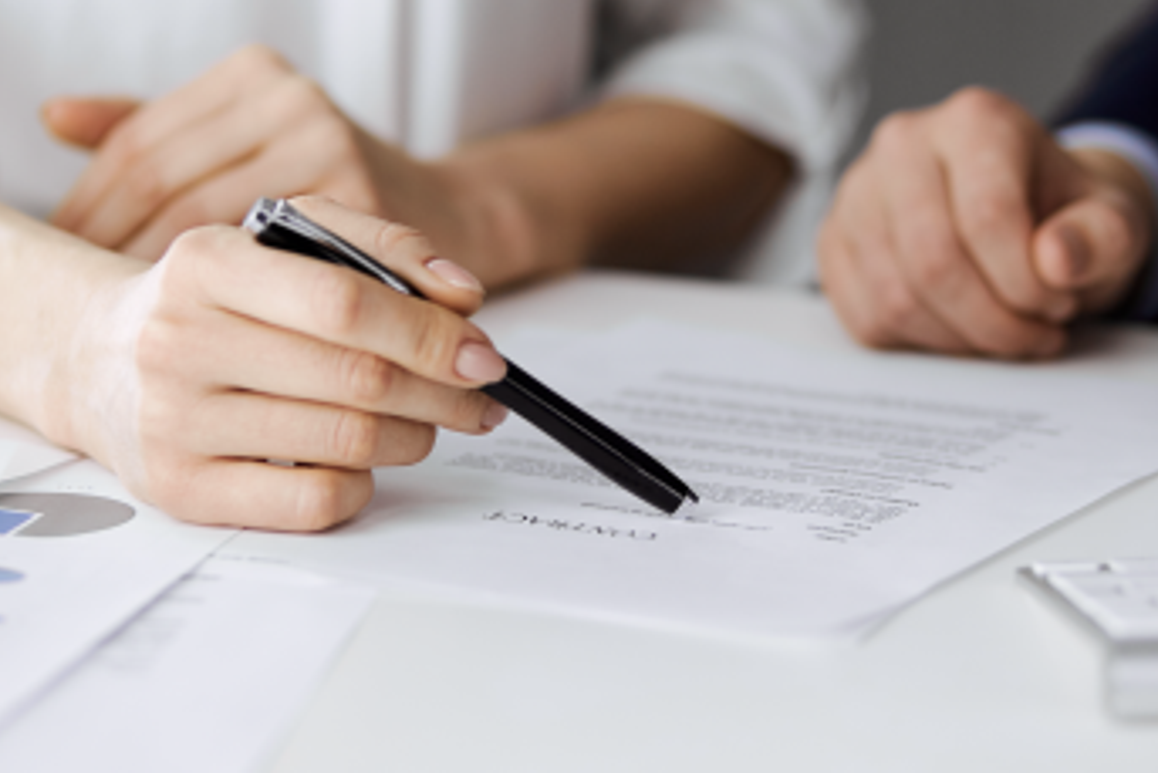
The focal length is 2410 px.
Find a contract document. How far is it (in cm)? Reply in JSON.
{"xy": [768, 484], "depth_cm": 61.2}
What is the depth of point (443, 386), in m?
0.584
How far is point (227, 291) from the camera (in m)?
0.571
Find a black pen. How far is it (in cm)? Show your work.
Position in the image: (511, 386)
Endpoints: (258, 204), (690, 504)
Apparent span = √((690 − 258)² + (504 − 204)²) = 526 px
Actual span ≈ 12.9 cm
Depth = focal length × actual span / apparent span = 2410 × 12.9 / 526 = 59.1 cm
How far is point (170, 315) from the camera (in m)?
0.580
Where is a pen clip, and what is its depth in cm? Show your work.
Position in the image: (319, 241)
Endpoints: (251, 207), (423, 298)
Apparent span = √((423 − 251)² + (298 − 207)²) = 195 px
Actual span ≈ 4.7 cm
Depth = focal length × actual span / apparent span = 2410 × 4.7 / 195 = 58.1 cm
